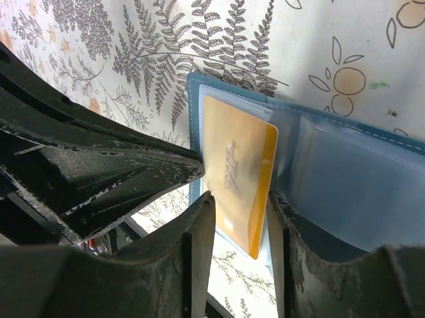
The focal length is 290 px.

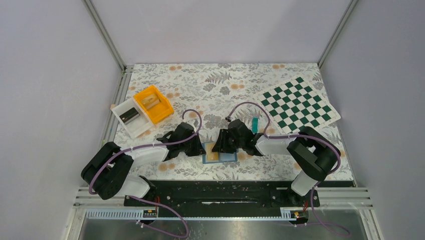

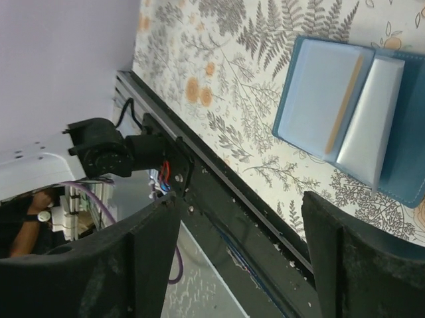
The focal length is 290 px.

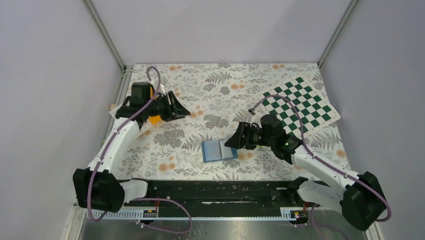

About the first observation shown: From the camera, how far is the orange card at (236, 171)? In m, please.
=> 0.156 meters
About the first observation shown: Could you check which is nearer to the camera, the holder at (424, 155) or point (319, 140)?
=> The holder at (424, 155)
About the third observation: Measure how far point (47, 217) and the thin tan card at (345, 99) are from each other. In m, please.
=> 1.438 meters
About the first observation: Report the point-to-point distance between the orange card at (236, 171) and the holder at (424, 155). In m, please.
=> 0.087 meters
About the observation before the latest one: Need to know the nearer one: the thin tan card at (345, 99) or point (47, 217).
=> The thin tan card at (345, 99)
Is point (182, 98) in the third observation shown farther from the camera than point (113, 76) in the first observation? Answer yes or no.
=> Yes
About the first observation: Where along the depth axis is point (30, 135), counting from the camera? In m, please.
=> 0.127 meters
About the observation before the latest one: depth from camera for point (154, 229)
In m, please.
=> 0.108 meters
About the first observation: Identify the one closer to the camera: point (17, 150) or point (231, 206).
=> Point (17, 150)
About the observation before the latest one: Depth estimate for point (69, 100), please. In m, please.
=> 0.711 meters
